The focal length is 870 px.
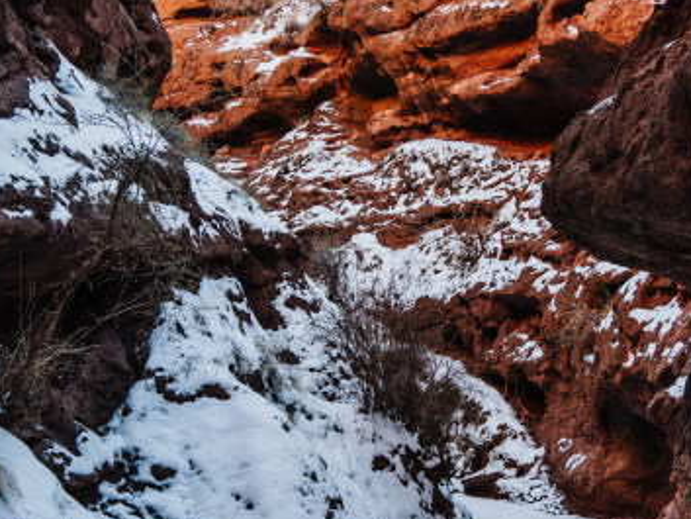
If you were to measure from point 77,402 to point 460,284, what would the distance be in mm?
11303

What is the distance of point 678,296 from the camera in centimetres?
1260

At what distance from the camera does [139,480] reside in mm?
7831

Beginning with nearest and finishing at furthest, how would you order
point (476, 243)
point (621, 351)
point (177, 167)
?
point (177, 167) → point (621, 351) → point (476, 243)

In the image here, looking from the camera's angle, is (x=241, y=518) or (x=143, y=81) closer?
(x=241, y=518)

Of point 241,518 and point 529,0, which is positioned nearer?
point 241,518

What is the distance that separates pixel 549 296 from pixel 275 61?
13379 millimetres

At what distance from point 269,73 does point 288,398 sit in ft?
57.8

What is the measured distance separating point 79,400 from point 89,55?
6295 mm

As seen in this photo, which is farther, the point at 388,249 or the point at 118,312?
the point at 388,249

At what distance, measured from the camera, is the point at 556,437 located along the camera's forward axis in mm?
14914

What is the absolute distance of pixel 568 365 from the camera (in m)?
15.2

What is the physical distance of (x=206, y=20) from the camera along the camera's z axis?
3035 cm

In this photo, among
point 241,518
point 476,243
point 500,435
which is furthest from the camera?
point 476,243

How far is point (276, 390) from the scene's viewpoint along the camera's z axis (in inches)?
394

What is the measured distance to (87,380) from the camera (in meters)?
8.27

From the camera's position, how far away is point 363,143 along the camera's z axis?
23392mm

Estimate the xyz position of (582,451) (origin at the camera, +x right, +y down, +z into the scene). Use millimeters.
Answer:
(3899, 3150, 14135)

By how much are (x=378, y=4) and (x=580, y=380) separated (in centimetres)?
1256

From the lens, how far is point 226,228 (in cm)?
1193

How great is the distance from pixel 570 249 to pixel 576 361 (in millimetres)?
2695

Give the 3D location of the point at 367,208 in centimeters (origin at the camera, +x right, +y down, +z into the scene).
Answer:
(55, -124, 2138)

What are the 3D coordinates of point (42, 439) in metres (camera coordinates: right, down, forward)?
(-2.51, 1.50, 7.37)
